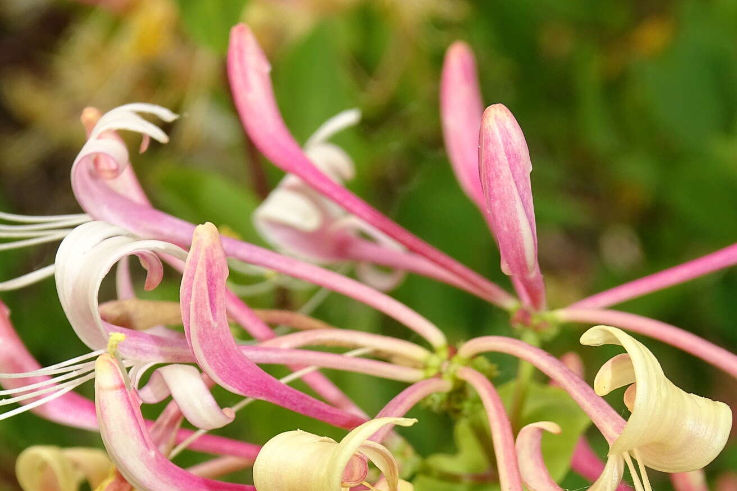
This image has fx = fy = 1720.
### Next: overall length of the pink honeysuckle flower at pixel 306,171.
Best guess, 45 millimeters.

### How long is the long pink corolla tube at pixel 235,250 at its longest point?
Roughly 47 millimeters.

